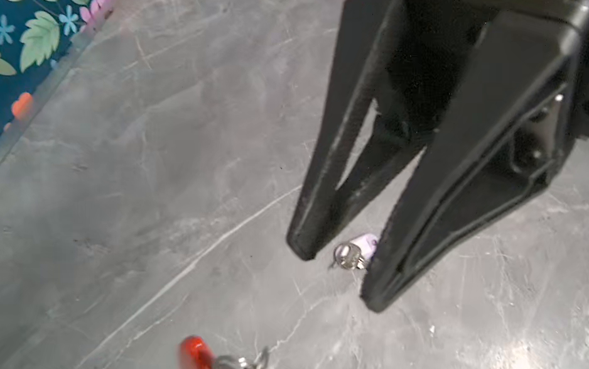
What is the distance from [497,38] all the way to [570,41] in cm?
1.7

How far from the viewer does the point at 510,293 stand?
39.6 centimetres

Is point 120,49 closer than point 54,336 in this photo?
No

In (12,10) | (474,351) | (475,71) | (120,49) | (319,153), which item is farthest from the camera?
(120,49)

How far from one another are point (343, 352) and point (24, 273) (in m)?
0.30

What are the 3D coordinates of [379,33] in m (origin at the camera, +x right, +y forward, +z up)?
(0.026, 0.127, 0.043)

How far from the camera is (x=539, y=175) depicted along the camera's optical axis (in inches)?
5.18

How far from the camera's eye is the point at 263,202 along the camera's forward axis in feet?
1.49

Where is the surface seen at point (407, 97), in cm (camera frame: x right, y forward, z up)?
(4.0, 14.6, 2.9)

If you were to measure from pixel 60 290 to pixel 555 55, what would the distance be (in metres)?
0.43

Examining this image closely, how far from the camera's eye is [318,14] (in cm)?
61.2

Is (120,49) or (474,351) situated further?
(120,49)

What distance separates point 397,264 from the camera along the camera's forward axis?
0.11 meters

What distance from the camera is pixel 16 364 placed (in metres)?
0.38

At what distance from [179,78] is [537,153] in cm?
48.8

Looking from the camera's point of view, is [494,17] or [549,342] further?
[549,342]

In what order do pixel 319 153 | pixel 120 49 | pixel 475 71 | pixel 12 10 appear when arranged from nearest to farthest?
pixel 475 71 < pixel 319 153 < pixel 12 10 < pixel 120 49

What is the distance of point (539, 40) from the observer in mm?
98

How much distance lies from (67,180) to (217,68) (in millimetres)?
212

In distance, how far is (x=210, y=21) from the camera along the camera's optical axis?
0.60 metres

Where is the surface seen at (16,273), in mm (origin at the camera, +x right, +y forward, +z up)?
(-253, 418, -76)

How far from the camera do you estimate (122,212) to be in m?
0.45

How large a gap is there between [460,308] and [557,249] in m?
0.13
